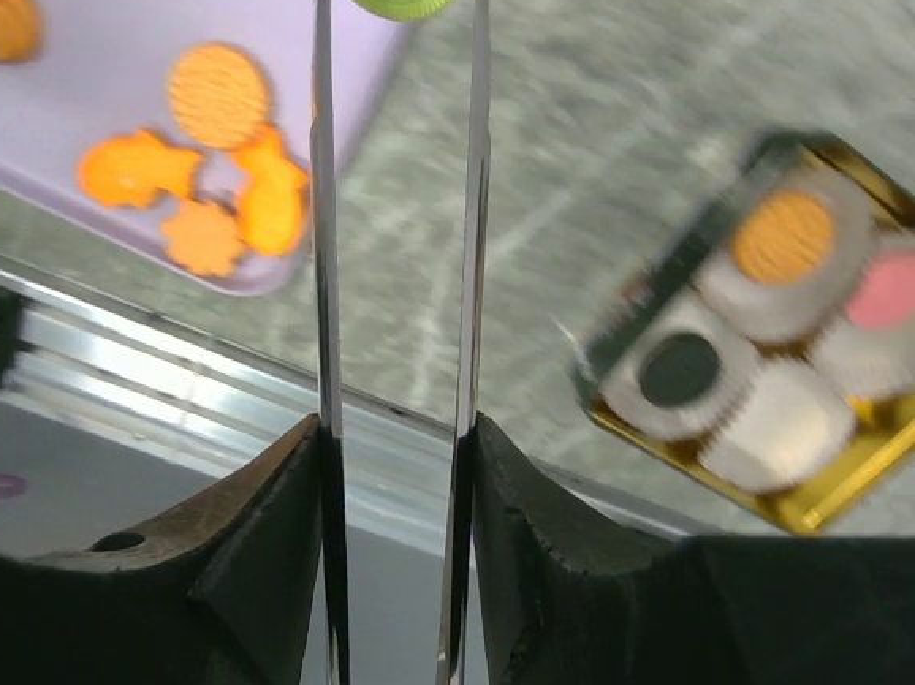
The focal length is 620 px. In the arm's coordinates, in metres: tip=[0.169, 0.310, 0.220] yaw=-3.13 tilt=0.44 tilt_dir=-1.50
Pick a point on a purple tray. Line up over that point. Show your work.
Purple tray: pixel (16, 127)
Going straight down, the gripper lands at: (427, 227)
Gap right in the image: about -0.208 m
Gap up in the image: about 0.054 m
Image right, in the arm's axes = (cos(yaw), sin(yaw)) = (cos(-3.13), sin(-3.13)) = (-1.000, -0.012)
Image up, in the arm's axes = (-sin(yaw), cos(yaw)) = (0.012, -1.000)
Move = gap right * image right + gap up * image up = -0.208 * (-1.000, -0.012) + 0.054 * (0.012, -1.000) = (0.209, -0.052) m
Target = tip + move = (0.169, 0.310) + (0.209, -0.052) = (0.378, 0.258) m
Length of the move = sqrt(0.209^2 + (-0.052)^2) = 0.215 m
Lined up before moving (within 0.02 m)? 0.215 >= 0.02, so no
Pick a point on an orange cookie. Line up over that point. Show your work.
Orange cookie: pixel (220, 97)
Going straight down, the gripper lands at: (427, 227)
Gap right in the image: about -0.097 m
Gap up in the image: about 0.068 m
Image right, in the arm's axes = (cos(yaw), sin(yaw)) = (cos(-3.13), sin(-3.13)) = (-1.000, -0.012)
Image up, in the arm's axes = (-sin(yaw), cos(yaw)) = (0.012, -1.000)
Move = gap right * image right + gap up * image up = -0.097 * (-1.000, -0.012) + 0.068 * (0.012, -1.000) = (0.098, -0.067) m
Target = tip + move = (0.169, 0.310) + (0.098, -0.067) = (0.267, 0.243) m
Length of the move = sqrt(0.098^2 + (-0.067)^2) = 0.119 m
Lined up before moving (within 0.02 m)? 0.119 >= 0.02, so no
